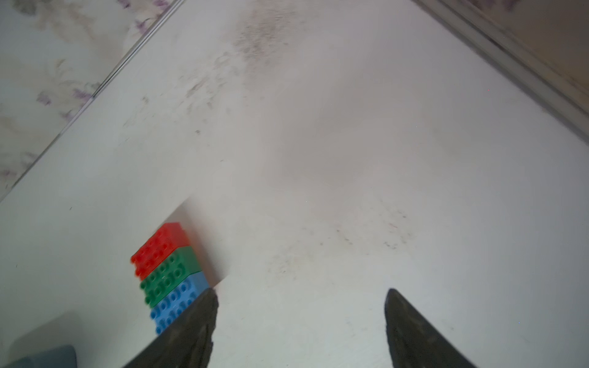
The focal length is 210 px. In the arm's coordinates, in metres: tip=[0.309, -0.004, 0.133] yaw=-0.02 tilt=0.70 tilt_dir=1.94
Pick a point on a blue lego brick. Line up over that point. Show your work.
Blue lego brick: pixel (182, 295)
Spot straight below the gripper: (333, 256)
Gap right in the picture ≈ -0.153 m
Gap up in the picture ≈ -0.039 m
Picture right, in the arm's axes = (cos(yaw), sin(yaw)) = (cos(-0.02), sin(-0.02)) = (1.000, -0.020)
Picture up, in the arm's axes = (-sin(yaw), cos(yaw)) = (0.020, 1.000)
Move = gap right * picture right + gap up * picture up = -0.153 * (1.000, -0.020) + (-0.039) * (0.020, 1.000) = (-0.154, -0.036) m
New position = tip + move = (0.309, -0.004) + (-0.154, -0.036) = (0.155, -0.040) m
Distance to move = sqrt((-0.154)^2 + (-0.036)^2) = 0.158 m
Already lined up (within 0.02 m)? 0.158 >= 0.02, so no
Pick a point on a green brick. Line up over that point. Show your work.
Green brick: pixel (181, 265)
Spot straight below the gripper: (333, 256)
Gap right in the picture ≈ -0.161 m
Gap up in the picture ≈ -0.011 m
Picture right, in the arm's axes = (cos(yaw), sin(yaw)) = (cos(-0.02), sin(-0.02)) = (1.000, -0.020)
Picture up, in the arm's axes = (-sin(yaw), cos(yaw)) = (0.020, 1.000)
Move = gap right * picture right + gap up * picture up = -0.161 * (1.000, -0.020) + (-0.011) * (0.020, 1.000) = (-0.161, -0.008) m
New position = tip + move = (0.309, -0.004) + (-0.161, -0.008) = (0.148, -0.012) m
Distance to move = sqrt((-0.161)^2 + (-0.008)^2) = 0.161 m
Already lined up (within 0.02 m)? 0.161 >= 0.02, so no
